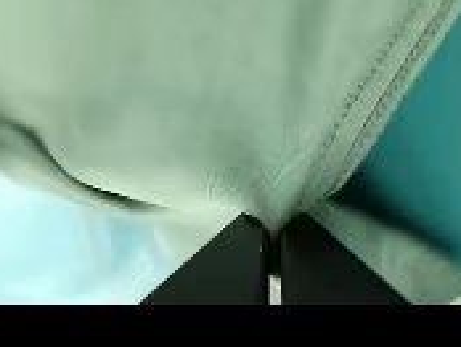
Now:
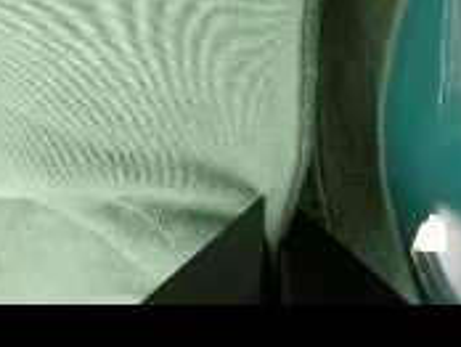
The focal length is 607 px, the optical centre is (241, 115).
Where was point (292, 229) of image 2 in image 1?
on the gripper
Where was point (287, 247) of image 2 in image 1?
on the gripper
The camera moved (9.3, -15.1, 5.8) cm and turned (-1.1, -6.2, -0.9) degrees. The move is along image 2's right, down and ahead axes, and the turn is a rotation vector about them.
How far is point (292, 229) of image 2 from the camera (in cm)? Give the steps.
In image 1: it moves with the camera, so can't triangulate
Depth by eye ≈ 14.1 cm
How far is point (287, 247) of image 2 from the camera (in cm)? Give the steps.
In image 1: it moves with the camera, so can't triangulate
Depth by eye ≈ 13.3 cm
